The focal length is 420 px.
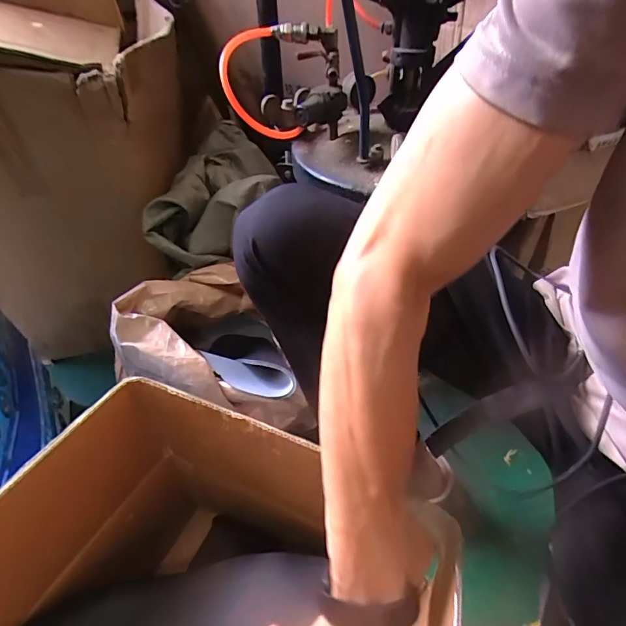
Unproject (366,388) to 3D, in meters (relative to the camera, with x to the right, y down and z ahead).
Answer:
(0.034, 0.047, 0.260)

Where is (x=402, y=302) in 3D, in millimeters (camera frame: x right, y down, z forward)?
(53, -6, 248)

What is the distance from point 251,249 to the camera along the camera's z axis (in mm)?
375

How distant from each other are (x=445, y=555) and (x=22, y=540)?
1.233 ft

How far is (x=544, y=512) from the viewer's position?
2.154 feet

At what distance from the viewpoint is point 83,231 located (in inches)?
28.51

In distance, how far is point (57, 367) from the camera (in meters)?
0.854

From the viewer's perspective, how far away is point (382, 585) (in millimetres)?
290

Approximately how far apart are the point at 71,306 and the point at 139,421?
0.478 metres

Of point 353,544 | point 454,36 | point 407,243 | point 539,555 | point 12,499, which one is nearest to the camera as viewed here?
point 407,243

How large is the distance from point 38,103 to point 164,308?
31.8cm

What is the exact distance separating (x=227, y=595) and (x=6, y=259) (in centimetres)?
64.8

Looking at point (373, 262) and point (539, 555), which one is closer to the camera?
point (373, 262)

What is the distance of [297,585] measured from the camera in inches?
16.73

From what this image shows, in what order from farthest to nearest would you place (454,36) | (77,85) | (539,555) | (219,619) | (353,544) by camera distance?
1. (454,36)
2. (539,555)
3. (77,85)
4. (219,619)
5. (353,544)

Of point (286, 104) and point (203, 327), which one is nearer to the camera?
point (286, 104)

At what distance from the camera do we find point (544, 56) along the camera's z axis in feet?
0.570

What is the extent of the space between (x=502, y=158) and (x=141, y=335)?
1.687 ft

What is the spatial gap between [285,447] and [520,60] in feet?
1.056

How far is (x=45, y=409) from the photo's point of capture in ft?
2.083

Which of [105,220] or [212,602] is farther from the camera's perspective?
[105,220]

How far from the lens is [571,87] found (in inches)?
7.15

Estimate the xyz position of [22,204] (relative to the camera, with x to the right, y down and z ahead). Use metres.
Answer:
(-0.464, -0.173, 0.664)
